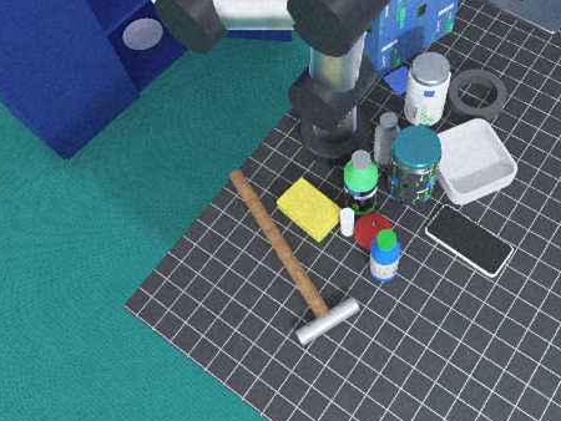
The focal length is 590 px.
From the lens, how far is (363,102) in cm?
116.6

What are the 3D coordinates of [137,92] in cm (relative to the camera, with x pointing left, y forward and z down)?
(49.7, 209.2, -41.2)

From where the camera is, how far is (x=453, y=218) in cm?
103.4

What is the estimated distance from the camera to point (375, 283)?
1.01 metres

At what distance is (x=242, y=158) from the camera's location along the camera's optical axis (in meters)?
1.96

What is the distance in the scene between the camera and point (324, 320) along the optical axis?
0.97m

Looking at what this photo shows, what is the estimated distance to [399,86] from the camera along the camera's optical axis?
1168 millimetres

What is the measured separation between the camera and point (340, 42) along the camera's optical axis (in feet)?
2.54

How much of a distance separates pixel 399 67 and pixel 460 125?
7.71 inches

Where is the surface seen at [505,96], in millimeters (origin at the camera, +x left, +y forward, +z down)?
(-430, 1106, -218)

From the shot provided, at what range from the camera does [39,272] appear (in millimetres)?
1878

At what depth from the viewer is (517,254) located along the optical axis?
100.1 centimetres

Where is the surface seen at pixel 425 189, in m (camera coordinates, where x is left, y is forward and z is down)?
(-0.251, 1.008, -0.035)
